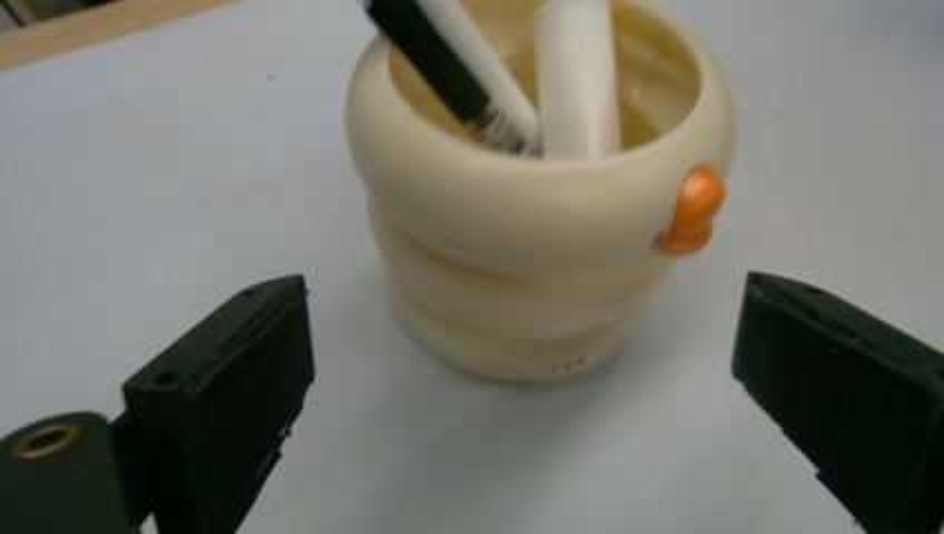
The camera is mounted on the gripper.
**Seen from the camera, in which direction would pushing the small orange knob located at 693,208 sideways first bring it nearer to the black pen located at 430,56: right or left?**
left

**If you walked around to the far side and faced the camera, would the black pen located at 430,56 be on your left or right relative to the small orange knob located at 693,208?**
right

